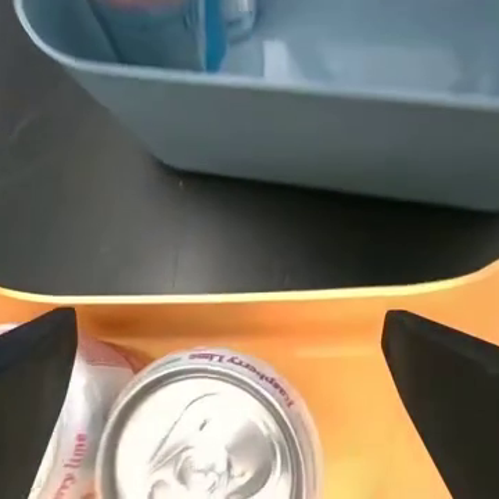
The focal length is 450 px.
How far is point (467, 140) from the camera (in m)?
0.149
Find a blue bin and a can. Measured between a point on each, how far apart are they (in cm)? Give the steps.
Blue bin: at (430, 101), depth ≈ 13.1 cm
Can: at (218, 429), depth ≈ 12.6 cm
Offset in the image plane ≈ 11.3 cm
Depth offset = 13.1 - 12.6 = 0.5 cm
Distance = sqrt(offset in the image plane^2 + depth offset^2) = sqrt(11.3^2 + 0.5^2) = 11.3 cm
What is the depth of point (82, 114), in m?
0.307
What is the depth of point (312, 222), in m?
0.259
